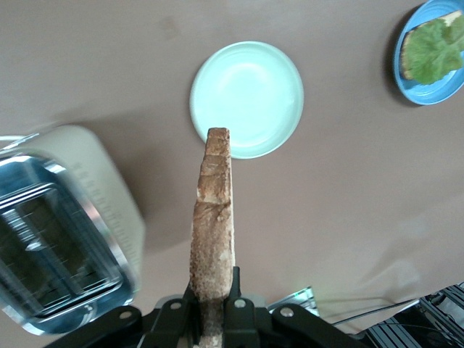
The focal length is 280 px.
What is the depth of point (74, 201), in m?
0.320
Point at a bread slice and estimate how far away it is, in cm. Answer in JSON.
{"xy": [212, 249], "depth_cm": 12.4}
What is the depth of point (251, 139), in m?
0.529
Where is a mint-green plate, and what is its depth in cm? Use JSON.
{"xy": [247, 88], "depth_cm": 49.7}
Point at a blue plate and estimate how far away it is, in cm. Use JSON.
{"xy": [424, 94], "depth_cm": 57.9}
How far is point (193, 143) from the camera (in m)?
0.514
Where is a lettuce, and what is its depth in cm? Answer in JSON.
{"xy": [433, 46], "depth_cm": 52.8}
